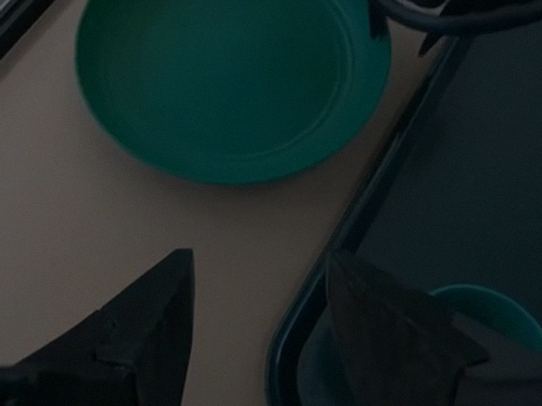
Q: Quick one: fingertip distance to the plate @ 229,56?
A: Roughly 35.3 cm.
